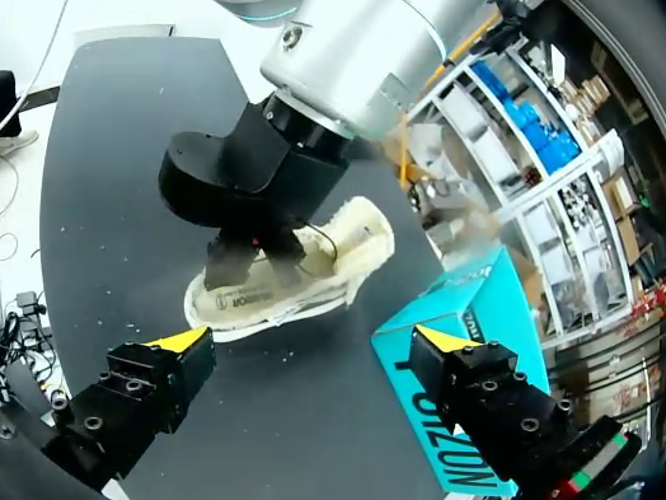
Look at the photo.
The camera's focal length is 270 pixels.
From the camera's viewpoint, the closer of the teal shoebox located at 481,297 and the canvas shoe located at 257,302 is the canvas shoe.
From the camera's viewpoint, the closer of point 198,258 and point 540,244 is point 198,258.
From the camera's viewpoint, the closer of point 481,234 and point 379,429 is point 379,429.
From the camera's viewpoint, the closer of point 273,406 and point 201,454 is point 201,454.
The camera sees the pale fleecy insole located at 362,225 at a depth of 31 cm.
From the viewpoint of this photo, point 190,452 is 19 cm away.
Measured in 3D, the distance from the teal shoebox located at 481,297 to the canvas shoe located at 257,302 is 46 cm.
